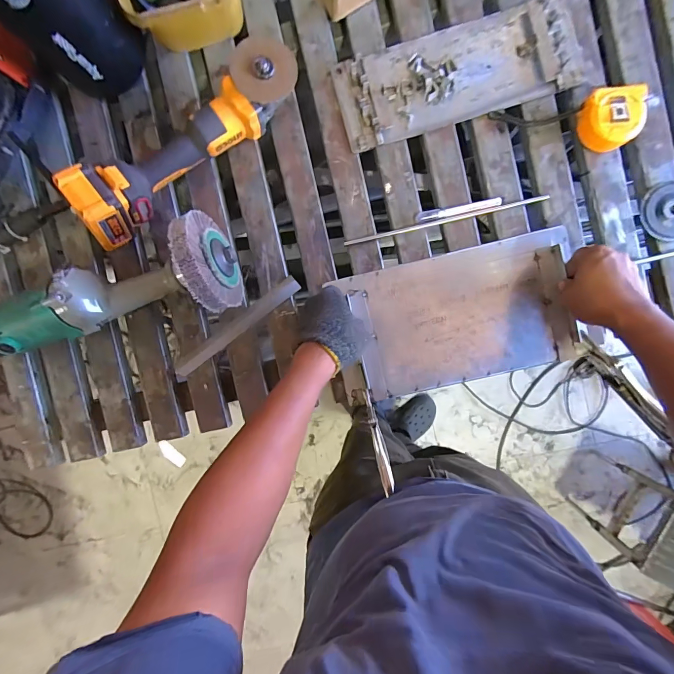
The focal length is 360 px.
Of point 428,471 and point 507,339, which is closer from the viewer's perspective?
point 507,339

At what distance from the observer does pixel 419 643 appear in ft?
0.782

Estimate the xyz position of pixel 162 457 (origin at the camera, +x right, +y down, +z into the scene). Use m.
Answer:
(-0.733, 0.507, 1.502)

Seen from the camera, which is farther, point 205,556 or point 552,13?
point 552,13

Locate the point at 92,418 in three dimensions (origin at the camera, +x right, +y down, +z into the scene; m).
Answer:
(-0.415, 0.138, 0.607)

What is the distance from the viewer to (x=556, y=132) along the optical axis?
0.535 meters

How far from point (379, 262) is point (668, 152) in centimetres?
45.6

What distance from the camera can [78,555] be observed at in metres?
1.560

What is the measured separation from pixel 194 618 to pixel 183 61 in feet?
2.337

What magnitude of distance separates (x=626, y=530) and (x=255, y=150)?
1.751 meters

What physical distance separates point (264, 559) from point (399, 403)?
0.863 m

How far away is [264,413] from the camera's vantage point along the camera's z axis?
0.415m

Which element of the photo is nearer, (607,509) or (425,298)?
(425,298)

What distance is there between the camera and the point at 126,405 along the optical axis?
593mm

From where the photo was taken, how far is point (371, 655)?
23.6 cm

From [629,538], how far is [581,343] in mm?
1268

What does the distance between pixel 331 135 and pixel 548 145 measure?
1.076 ft

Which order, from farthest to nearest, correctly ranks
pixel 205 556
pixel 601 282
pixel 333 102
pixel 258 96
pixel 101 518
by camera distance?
pixel 101 518, pixel 333 102, pixel 258 96, pixel 601 282, pixel 205 556

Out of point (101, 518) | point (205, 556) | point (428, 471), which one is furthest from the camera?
point (101, 518)

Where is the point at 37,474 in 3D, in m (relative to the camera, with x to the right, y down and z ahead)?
(-1.305, 0.598, 1.556)

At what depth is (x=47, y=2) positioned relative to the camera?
405 mm

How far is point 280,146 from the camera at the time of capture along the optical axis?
1.835 feet

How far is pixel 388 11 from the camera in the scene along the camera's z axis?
564 mm
